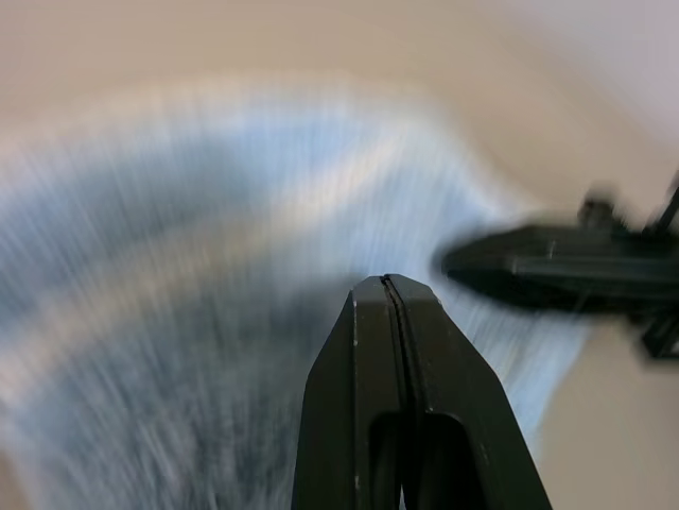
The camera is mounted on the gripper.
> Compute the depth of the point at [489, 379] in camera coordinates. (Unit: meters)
Looking through the camera, the point at [489, 379] is about 0.06 meters away.
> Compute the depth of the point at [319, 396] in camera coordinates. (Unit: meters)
Looking through the camera, the point at [319, 396] is about 0.06 meters away.
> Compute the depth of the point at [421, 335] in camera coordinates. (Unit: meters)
Looking through the camera, the point at [421, 335] is about 0.07 meters away.
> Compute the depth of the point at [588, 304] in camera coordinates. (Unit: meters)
Looking through the camera, the point at [588, 304] is about 0.14 meters away.
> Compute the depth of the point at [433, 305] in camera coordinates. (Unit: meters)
Looking through the camera, the point at [433, 305] is about 0.08 meters away.
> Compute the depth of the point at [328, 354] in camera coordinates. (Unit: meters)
Looking through the camera, the point at [328, 354] is about 0.07 meters away.
